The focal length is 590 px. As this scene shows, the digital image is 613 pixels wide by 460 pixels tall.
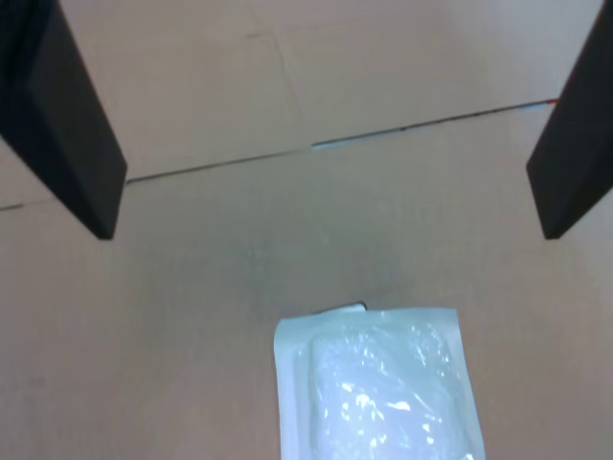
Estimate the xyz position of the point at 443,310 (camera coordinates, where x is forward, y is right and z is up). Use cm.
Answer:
(22.7, 5.2, -3.2)

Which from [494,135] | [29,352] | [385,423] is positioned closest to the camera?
[385,423]

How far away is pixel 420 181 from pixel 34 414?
0.574ft

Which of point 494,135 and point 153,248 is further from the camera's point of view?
point 494,135

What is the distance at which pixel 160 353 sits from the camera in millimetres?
214

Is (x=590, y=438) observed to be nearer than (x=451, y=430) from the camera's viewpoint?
No

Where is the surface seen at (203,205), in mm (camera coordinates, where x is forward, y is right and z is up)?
(245, -44, 10)

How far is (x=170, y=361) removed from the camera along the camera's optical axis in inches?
8.39

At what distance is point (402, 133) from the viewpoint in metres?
0.273

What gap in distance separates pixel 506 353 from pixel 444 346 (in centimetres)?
3.7

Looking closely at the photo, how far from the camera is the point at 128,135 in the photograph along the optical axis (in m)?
0.258

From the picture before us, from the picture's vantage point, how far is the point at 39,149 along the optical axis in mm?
88

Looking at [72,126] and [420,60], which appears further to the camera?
[420,60]

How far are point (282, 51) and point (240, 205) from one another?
0.091 m

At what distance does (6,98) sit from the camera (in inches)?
3.14

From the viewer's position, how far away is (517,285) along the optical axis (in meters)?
0.241

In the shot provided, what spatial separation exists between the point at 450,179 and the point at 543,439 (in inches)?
4.37

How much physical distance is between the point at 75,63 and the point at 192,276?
14.3 centimetres

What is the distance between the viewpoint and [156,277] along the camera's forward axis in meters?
0.228

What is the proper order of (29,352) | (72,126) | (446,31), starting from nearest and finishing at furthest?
(72,126) < (29,352) < (446,31)

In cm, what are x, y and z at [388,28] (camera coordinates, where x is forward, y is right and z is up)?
(30.6, 4.1, 10.3)

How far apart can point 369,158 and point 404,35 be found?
0.266ft

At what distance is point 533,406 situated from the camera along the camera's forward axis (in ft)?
0.715
